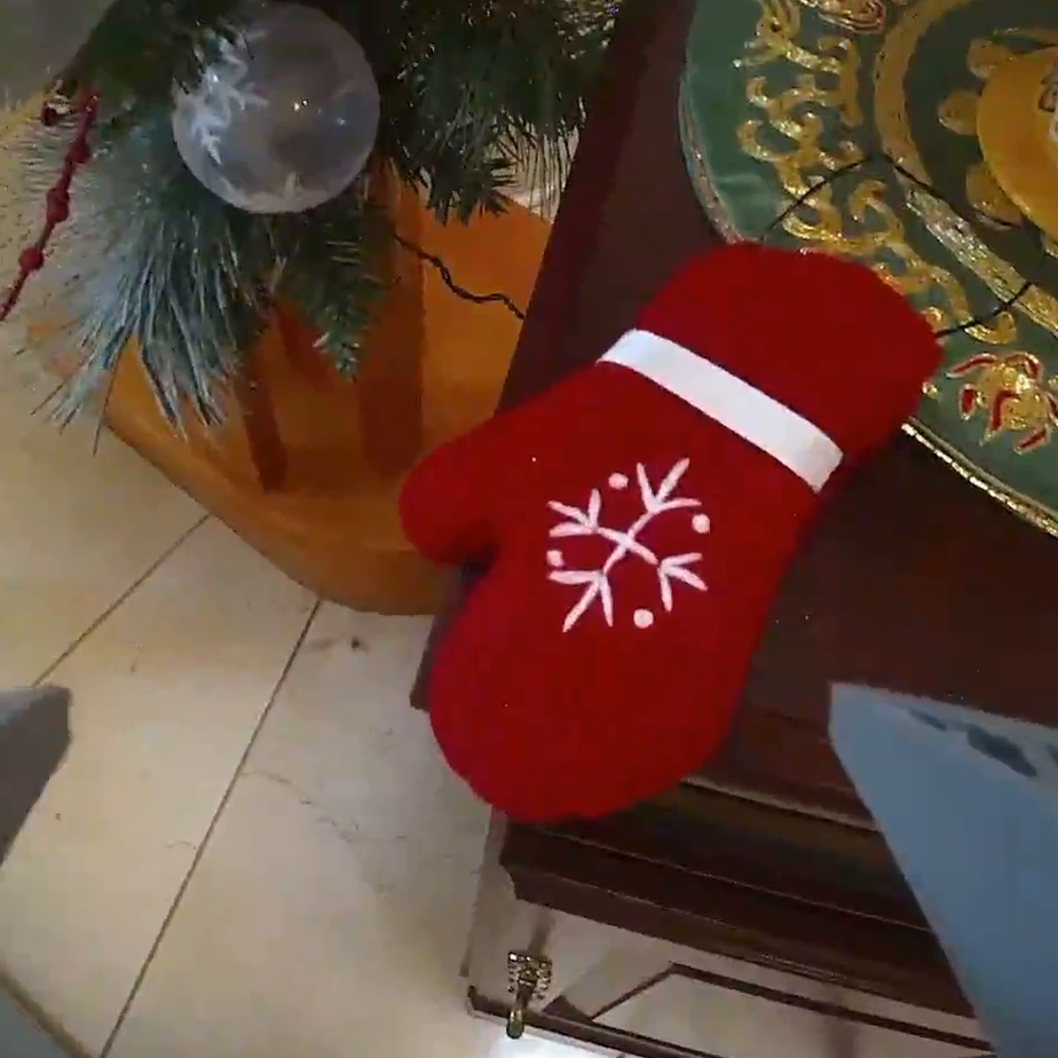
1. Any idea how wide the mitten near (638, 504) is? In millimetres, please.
63
